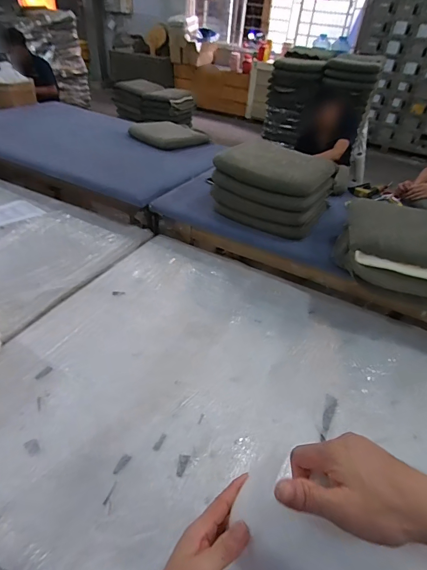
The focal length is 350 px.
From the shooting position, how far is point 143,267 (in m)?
1.433

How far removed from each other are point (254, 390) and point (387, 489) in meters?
0.729

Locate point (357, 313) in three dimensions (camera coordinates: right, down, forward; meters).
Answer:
(0.559, 0.110, 1.357)

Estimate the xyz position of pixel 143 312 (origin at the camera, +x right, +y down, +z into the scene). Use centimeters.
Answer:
(-24.6, 9.6, 123.4)

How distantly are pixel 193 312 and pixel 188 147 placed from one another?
1.366 metres

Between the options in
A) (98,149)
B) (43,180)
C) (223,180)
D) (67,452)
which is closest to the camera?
(67,452)

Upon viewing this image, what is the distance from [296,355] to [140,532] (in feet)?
2.169

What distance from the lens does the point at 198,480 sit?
2.640 feet

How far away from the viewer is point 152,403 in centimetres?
96.2

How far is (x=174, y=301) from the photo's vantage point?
1.291 m

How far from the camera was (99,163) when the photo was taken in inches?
82.49

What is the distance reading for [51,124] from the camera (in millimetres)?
2452

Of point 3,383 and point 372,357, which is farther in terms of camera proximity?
point 372,357

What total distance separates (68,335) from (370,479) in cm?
100.8

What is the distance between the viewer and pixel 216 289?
1353 millimetres

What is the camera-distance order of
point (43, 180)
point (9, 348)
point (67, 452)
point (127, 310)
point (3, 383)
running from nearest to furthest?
point (67, 452)
point (3, 383)
point (9, 348)
point (127, 310)
point (43, 180)

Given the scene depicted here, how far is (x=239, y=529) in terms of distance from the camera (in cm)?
37.5

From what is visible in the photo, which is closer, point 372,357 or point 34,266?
point 372,357

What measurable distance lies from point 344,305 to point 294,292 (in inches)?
7.91

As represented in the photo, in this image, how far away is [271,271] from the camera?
5.380 ft

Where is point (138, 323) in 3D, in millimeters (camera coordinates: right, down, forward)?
(-257, 130, 1192)

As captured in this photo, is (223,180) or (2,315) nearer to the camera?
(2,315)

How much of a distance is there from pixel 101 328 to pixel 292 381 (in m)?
0.634
